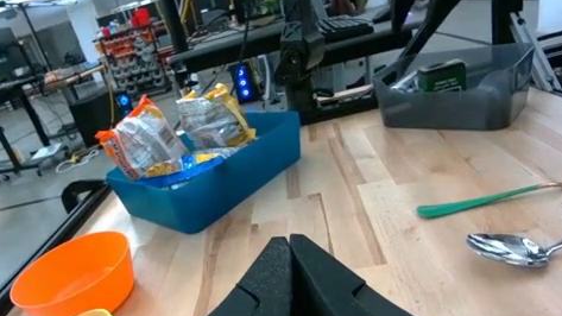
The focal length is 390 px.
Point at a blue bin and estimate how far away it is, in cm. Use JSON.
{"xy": [184, 208], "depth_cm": 45.9}
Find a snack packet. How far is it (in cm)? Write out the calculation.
Location: (143, 144)
Edge pixels: (114, 161), (166, 123)
Size in the image = √((166 - 114)² + (161 - 123)²) = 64 px
Real size ≈ 9.5 cm
Distance from the camera = focal length · real size / size in the image = 390 · 9.5 / 64 = 57.9 cm
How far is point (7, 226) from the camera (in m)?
3.110
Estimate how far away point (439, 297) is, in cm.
28.8
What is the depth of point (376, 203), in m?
0.426
